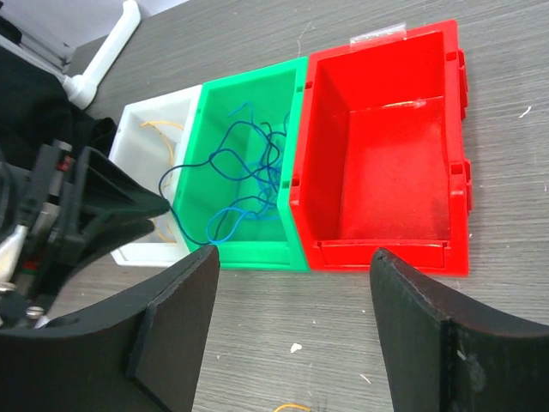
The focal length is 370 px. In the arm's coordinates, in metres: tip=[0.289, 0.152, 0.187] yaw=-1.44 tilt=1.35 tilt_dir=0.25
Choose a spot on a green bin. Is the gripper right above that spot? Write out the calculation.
Green bin: at (262, 246)
Going straight down, the gripper lands at: (398, 318)
Error right in the picture ≈ -0.098 m
Error up in the picture ≈ 0.061 m
Picture right, in the arm's axes = (cos(yaw), sin(yaw)) = (cos(-1.44), sin(-1.44)) = (0.130, -0.991)
Picture up, in the arm's axes = (-sin(yaw), cos(yaw)) = (0.991, 0.130)
Move = error right · picture right + error up · picture up = -0.098 · (0.130, -0.991) + 0.061 · (0.991, 0.130) = (0.048, 0.105) m
Goal = tip + move = (0.289, 0.152) + (0.048, 0.105) = (0.337, 0.257) m
Distance to move = √(0.048² + 0.105²) = 0.115 m
Lined up (within 0.02 m)? 0.115 ≥ 0.02, so no
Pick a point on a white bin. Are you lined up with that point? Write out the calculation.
White bin: at (141, 152)
Going straight down, the gripper lands at: (398, 318)
Error right in the picture ≈ -0.267 m
Error up in the picture ≈ 0.205 m
Picture right, in the arm's axes = (cos(yaw), sin(yaw)) = (cos(-1.44), sin(-1.44)) = (0.130, -0.991)
Picture up, in the arm's axes = (-sin(yaw), cos(yaw)) = (0.991, 0.130)
Move = error right · picture right + error up · picture up = -0.267 · (0.130, -0.991) + 0.205 · (0.991, 0.130) = (0.168, 0.291) m
Goal = tip + move = (0.289, 0.152) + (0.168, 0.291) = (0.457, 0.443) m
Distance to move = √(0.168² + 0.291²) = 0.336 m
Lined up (within 0.02 m)? 0.336 ≥ 0.02, so no
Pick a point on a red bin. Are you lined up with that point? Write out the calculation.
Red bin: at (380, 178)
Going straight down, the gripper lands at: (398, 318)
Error right in the picture ≈ 0.000 m
Error up in the picture ≈ 0.123 m
Picture right, in the arm's axes = (cos(yaw), sin(yaw)) = (cos(-1.44), sin(-1.44)) = (0.130, -0.991)
Picture up, in the arm's axes = (-sin(yaw), cos(yaw)) = (0.991, 0.130)
Move = error right · picture right + error up · picture up = 0.000 · (0.130, -0.991) + 0.123 · (0.991, 0.130) = (0.122, 0.016) m
Goal = tip + move = (0.289, 0.152) + (0.122, 0.016) = (0.411, 0.168) m
Distance to move = √(0.122² + 0.016²) = 0.123 m
Lined up (within 0.02 m)? 0.123 ≥ 0.02, so no
